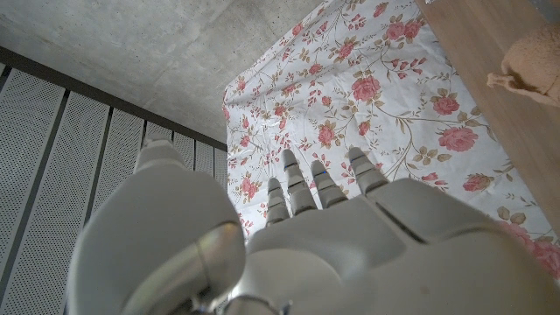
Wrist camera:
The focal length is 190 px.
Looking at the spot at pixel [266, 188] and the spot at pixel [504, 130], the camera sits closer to the spot at pixel [504, 130].
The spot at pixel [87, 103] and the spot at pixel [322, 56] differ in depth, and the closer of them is the spot at pixel [322, 56].
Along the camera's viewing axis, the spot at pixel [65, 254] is 90.8 cm out.
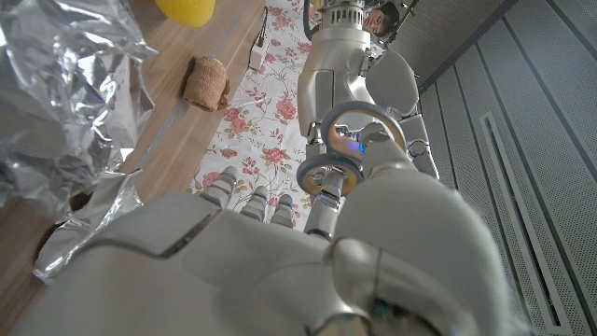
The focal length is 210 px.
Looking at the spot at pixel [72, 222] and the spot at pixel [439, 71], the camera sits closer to the spot at pixel [72, 222].
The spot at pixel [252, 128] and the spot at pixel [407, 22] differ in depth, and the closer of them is the spot at pixel [252, 128].
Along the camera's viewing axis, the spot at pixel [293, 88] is 87.1 cm out.
